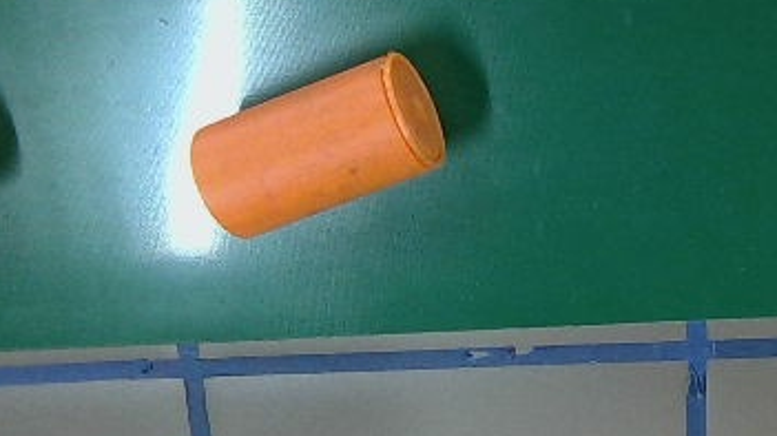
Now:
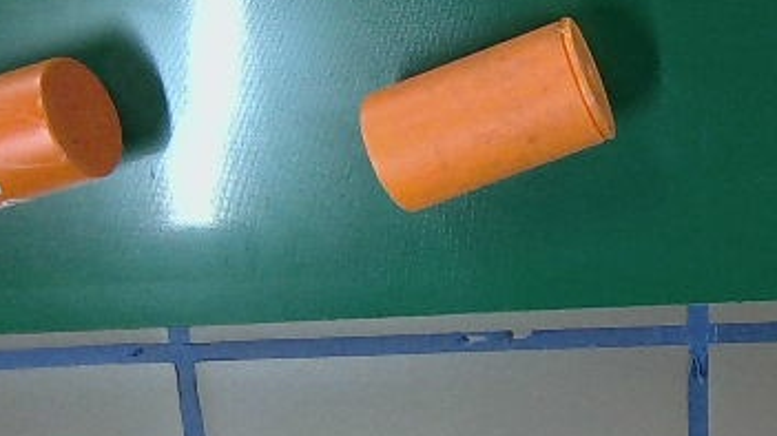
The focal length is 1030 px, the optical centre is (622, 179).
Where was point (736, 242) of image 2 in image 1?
[732, 261]
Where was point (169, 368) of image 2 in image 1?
[178, 384]
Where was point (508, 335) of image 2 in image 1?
[510, 351]
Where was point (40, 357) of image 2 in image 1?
[53, 373]
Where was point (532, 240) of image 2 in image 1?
[534, 259]
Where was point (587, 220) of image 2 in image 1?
[588, 240]
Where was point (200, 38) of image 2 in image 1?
[212, 64]
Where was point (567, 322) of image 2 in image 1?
[569, 338]
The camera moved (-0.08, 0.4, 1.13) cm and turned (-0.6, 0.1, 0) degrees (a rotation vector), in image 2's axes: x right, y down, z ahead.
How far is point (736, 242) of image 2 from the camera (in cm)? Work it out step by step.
Same point in image 1: (732, 261)
Lens distortion: small
With the camera's turn undone = (732, 261) rotated by (0.6, -0.1, 0) degrees = (730, 250)
Parallax in y = 250 - 242 = 8 px, too small to triangulate
Depth by eye: about 40.3 cm
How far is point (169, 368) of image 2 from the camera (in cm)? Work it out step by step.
Same point in image 1: (178, 384)
Lens distortion: small
With the camera's turn undone = (178, 384) rotated by (0.6, -0.1, 0) degrees = (177, 373)
Parallax in x = 177 - 169 = 8 px, too small to triangulate
Depth by eye: about 49.5 cm
